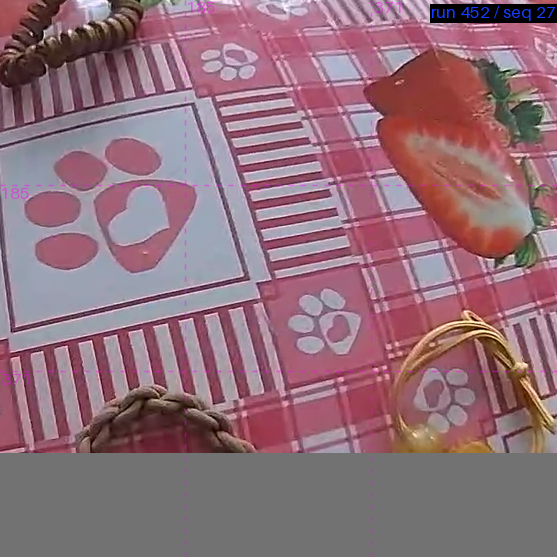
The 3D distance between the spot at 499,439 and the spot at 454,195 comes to 7.7 centimeters.
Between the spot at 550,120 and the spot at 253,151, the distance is 13.2 centimeters.
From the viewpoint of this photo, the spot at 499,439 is 13.2 centimeters away.
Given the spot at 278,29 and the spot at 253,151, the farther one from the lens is the spot at 278,29.
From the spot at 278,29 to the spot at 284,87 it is 3.0 centimeters.
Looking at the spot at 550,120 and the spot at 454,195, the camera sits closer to the spot at 454,195.
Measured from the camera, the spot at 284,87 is 17.2 centimeters away.
